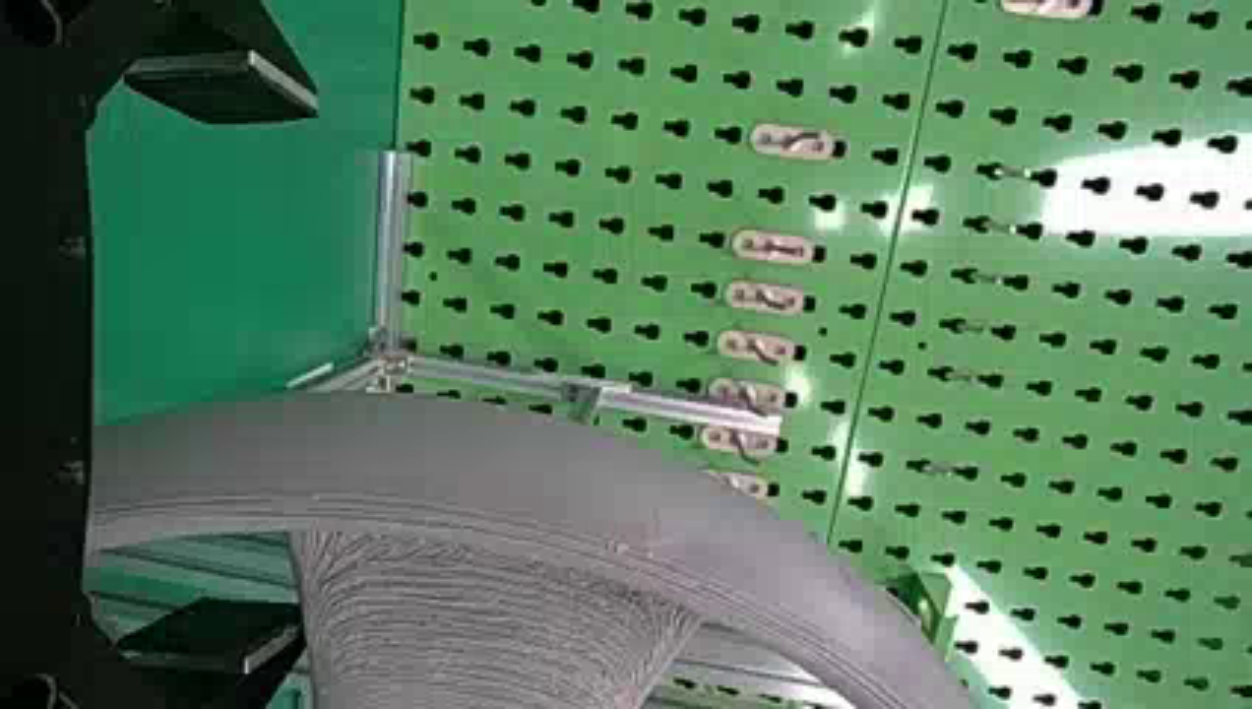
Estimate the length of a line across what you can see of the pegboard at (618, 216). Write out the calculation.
Real span ≈ 47.1 cm
Endpoints: (416, 174), (884, 273)
Span in the image = sqrt((884 - 416)^2 + (273 - 174)^2) = 478 px
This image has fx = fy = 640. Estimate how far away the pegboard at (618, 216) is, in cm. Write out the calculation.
Depth = focal length * real span / span in the image = 640 * 47.1 / 478 = 63.1 cm
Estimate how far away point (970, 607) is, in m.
0.694
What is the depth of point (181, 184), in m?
0.377
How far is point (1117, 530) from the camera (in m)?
0.660
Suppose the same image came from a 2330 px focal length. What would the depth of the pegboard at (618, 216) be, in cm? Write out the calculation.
Depth = focal length * real span / span in the image = 2330 * 47.1 / 478 = 229.6 cm
